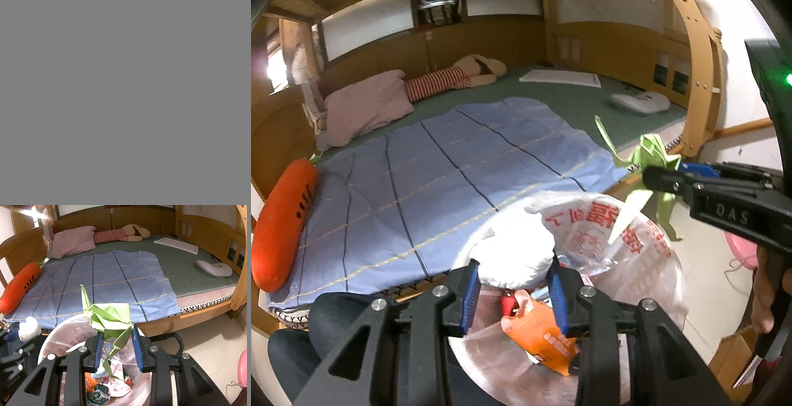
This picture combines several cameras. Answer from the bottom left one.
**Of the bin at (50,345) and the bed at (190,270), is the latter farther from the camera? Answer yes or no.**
yes

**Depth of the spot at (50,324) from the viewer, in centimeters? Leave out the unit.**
35.3

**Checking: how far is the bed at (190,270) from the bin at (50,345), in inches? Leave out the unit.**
31.8

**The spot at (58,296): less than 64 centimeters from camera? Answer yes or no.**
yes

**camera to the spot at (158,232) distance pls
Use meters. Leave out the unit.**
1.385

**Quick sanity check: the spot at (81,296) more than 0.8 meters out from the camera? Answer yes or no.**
no

